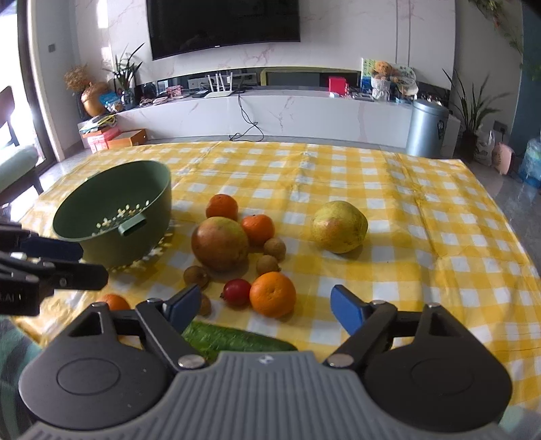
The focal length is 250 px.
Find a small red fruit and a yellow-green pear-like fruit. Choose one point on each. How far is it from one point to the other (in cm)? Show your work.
Small red fruit: pixel (236, 292), depth ≈ 25.5 cm
Yellow-green pear-like fruit: pixel (339, 225), depth ≈ 27.9 cm
Offset in the image plane ≈ 13.2 cm
Depth offset = 27.9 − 25.5 = 2.4 cm
Distance = √(offset in the image plane² + depth offset²) = √(13.2² + 2.4²) = 13.4 cm
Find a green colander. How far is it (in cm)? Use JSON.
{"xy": [115, 213], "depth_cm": 39.7}
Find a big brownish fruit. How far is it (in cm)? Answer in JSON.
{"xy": [220, 243], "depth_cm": 27.0}
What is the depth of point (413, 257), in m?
0.285
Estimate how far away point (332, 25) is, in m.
1.331
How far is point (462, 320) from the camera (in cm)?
21.4
